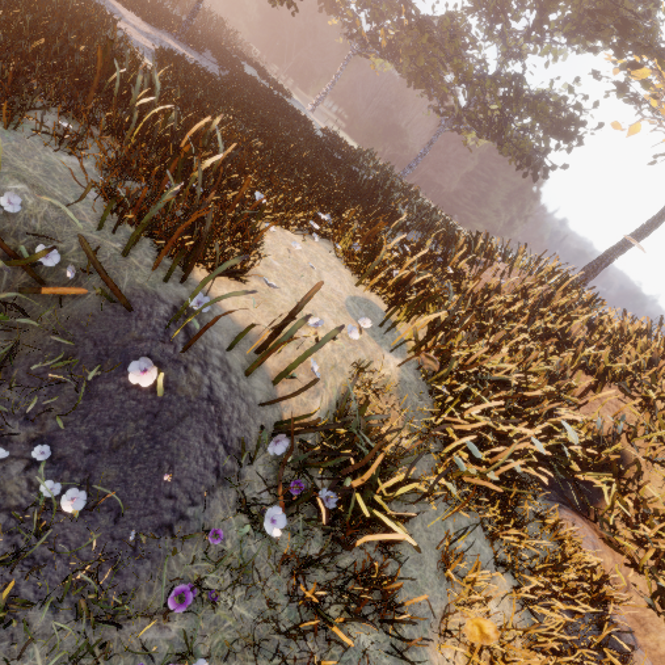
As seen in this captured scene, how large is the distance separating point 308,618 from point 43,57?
8.58 meters

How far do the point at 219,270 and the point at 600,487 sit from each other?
10.2 meters

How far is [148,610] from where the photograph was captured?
11.0 feet

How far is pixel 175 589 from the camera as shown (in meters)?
3.21

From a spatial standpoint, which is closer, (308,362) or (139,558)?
(139,558)

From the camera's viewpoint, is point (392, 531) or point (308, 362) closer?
point (392, 531)

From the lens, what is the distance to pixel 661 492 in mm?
9781

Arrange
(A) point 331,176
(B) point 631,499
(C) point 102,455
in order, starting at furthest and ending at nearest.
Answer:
(A) point 331,176, (B) point 631,499, (C) point 102,455

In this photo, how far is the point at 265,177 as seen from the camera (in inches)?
379

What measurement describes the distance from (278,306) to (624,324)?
12.5 meters

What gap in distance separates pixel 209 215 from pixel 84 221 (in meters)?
1.52

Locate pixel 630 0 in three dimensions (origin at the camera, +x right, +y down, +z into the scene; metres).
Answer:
(17.75, -19.92, 25.53)

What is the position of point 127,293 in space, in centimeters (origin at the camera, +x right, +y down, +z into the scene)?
(-220, -43, 437)

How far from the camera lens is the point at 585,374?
12204 mm

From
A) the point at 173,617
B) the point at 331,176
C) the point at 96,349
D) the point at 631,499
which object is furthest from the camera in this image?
the point at 331,176

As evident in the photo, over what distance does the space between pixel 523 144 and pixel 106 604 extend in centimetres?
3287

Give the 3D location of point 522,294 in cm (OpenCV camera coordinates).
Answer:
(582, -120, 1326)

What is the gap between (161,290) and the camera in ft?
15.2

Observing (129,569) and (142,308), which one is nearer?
(129,569)

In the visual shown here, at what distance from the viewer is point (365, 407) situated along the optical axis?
538 centimetres

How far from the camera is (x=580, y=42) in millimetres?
27804

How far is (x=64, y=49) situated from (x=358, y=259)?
6866mm

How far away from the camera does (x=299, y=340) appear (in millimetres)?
5806
